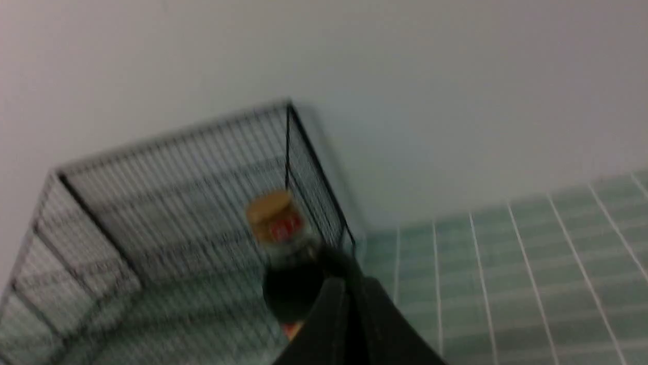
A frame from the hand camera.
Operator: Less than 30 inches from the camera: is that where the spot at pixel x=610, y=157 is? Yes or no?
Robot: Yes.
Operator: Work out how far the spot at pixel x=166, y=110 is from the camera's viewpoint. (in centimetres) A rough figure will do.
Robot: 59 centimetres.
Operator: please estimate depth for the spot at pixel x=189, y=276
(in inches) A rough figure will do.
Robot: 28 inches.
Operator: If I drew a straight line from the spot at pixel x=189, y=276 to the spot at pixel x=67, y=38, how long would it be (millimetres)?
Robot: 353 millimetres.
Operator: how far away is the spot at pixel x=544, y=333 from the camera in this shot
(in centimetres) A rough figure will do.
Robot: 40 centimetres.
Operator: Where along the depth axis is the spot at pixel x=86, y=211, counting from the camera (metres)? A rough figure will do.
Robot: 0.70 metres.
